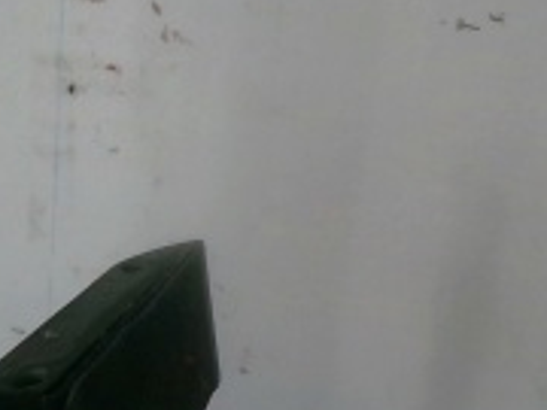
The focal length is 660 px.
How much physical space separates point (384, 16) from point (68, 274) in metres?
0.147

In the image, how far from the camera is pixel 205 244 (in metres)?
0.243

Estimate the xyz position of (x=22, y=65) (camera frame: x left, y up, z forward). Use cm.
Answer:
(8.4, 4.8, 25.4)

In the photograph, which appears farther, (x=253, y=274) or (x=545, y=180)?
(x=253, y=274)

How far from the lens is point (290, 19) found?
0.222 metres

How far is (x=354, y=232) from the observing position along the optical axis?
0.227 m

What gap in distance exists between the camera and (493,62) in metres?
0.204

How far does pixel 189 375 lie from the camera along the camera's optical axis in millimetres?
94

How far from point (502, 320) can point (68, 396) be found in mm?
179

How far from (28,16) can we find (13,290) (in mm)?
99

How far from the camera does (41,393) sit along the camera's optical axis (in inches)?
2.58

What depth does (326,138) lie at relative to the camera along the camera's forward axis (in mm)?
224

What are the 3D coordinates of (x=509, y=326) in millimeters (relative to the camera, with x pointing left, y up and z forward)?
(-81, -42, 215)

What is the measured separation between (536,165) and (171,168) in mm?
125

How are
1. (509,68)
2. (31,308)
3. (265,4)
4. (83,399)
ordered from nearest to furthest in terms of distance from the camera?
(83,399)
(509,68)
(265,4)
(31,308)

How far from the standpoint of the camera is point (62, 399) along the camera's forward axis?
66 millimetres

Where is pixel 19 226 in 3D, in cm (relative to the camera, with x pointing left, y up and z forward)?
(8.9, -0.8, 26.5)

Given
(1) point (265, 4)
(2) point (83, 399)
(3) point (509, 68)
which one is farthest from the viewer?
(1) point (265, 4)

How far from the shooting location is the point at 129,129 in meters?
0.246

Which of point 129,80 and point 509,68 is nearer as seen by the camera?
point 509,68

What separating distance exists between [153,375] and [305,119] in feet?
0.501

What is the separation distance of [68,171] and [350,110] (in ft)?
0.342

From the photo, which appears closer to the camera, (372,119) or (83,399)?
(83,399)
